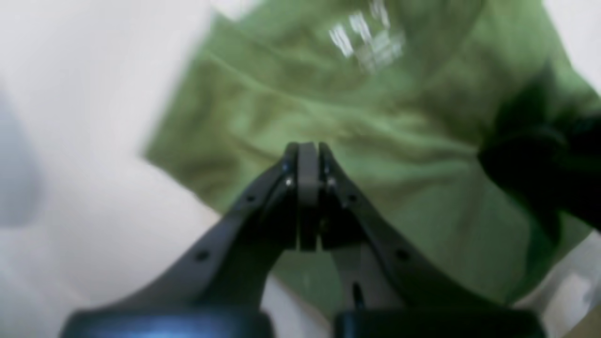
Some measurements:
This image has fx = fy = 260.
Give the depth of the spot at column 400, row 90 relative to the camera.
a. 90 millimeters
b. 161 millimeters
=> b
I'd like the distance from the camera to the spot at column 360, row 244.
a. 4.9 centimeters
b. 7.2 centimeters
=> b
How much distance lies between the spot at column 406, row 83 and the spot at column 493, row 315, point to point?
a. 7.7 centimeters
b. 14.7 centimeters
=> b
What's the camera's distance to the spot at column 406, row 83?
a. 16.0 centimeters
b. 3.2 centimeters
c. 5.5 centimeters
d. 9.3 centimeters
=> a
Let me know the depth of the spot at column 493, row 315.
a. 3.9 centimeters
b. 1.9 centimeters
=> a
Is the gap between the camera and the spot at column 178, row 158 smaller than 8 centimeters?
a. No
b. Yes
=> a
